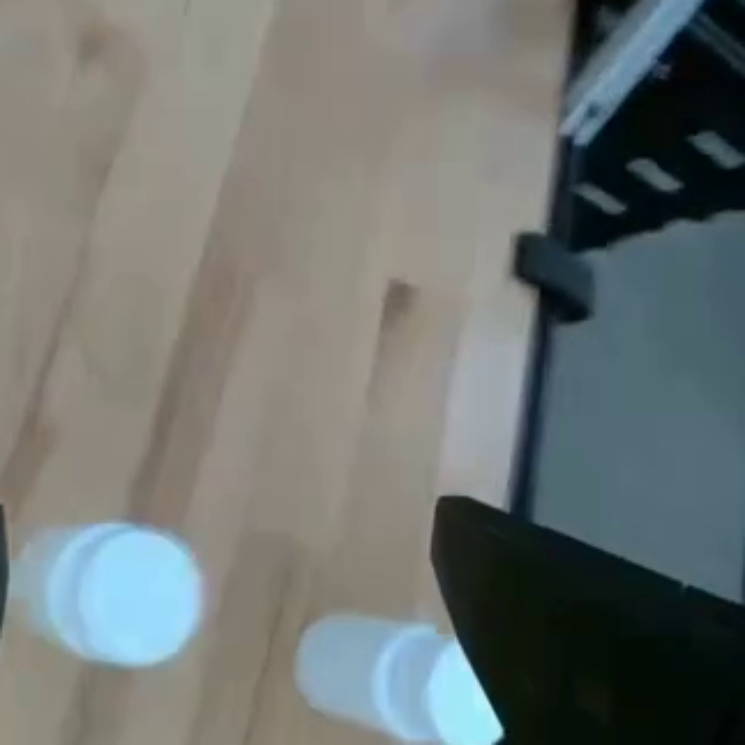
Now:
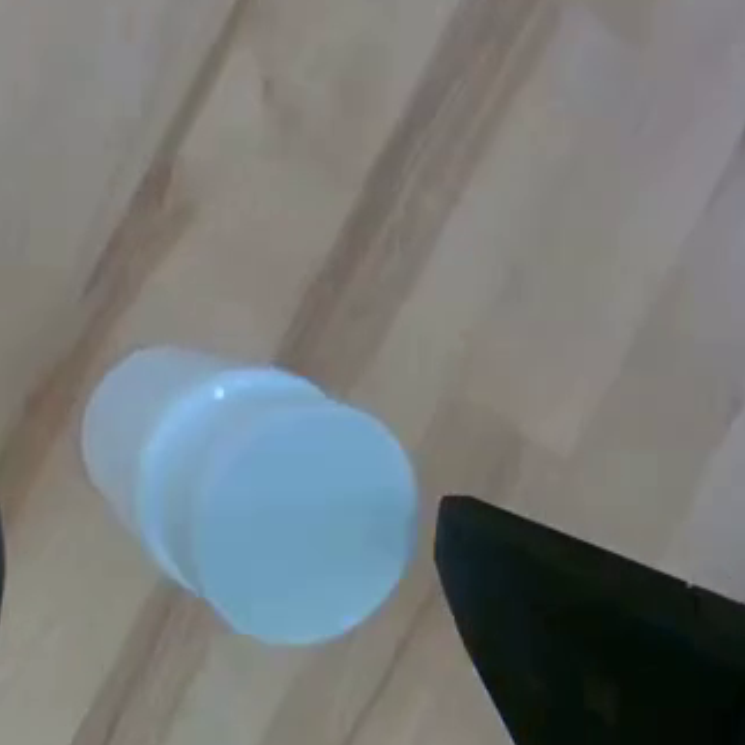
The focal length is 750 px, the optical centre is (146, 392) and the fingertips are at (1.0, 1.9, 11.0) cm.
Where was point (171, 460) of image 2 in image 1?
[68, 578]
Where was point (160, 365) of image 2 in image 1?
[50, 537]
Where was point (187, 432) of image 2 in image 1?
[74, 557]
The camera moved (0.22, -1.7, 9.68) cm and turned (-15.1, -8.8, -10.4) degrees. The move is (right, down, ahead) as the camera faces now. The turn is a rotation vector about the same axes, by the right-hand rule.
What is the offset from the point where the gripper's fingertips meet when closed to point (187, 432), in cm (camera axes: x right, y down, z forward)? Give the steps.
Match in image 1: (74, 557)
Lens distortion: small
With the camera's turn undone = (74, 557) rotated by (15.1, 8.8, 10.4) degrees = (180, 352)
Disparity in y = 352 - 432 = -80 px
Pixels from centre = 352 - 392 = -40 px
Depth = (focal length × move down - pixels from centre × move ahead) / disparity = (750 × (-1.7) - (-40) × 9.68) / (-80) = (-1275 - (-387.2)) / (-80) = -887.8 / (-80) = 11.1 cm
Right of the camera = (x - centre x) × depth / focal length = (187 - 146) × 11.1 / 750 = 0.6 cm
Down from the camera = (y - centre y) × depth / focal length = (432 - 392) × 11.1 / 750 = 0.6 cm
Offset = (right, down, depth) - fingertips = (0.6, 0.6, 11.1) - (1.0, 1.9, 11.0) = (-0.4, -1.3, 0.1) cm
Would the fingertips close on that exact spot? maybe
